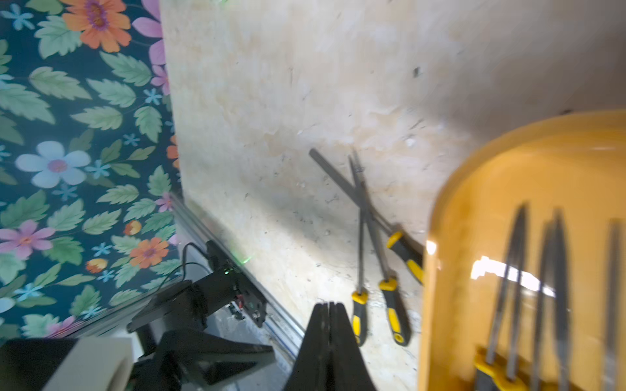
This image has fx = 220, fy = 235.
Estimate, in the real 3D scene, the distance from the yellow-orange storage box at (x=454, y=202) to pixel (x=322, y=213). Give it in inches. Number only. -> 6.2
Guess how far the yellow-orange storage box at (x=454, y=202) is from the lens. Give it in inches. Number only. -> 4.1
checking depth order, pixel (x=260, y=319) or pixel (x=323, y=299) nearer the camera? -> pixel (x=323, y=299)
Quick one: pixel (x=422, y=190) or pixel (x=340, y=100), which is farther out from the camera? -> pixel (x=340, y=100)
Estimate the true distance between pixel (x=260, y=319) and pixel (x=323, y=299). Give it in inches. Number only. -> 7.2
Compute the depth of pixel (x=547, y=108) in camera coordinates. Give it in inches. Number only. -> 4.8
How far into the scene is pixel (x=322, y=213), counting from the camera (inches)? Number only. -> 9.8
Tell me the distance from the viewpoint to pixel (x=72, y=109). Give it in inches. Number only. -> 16.4
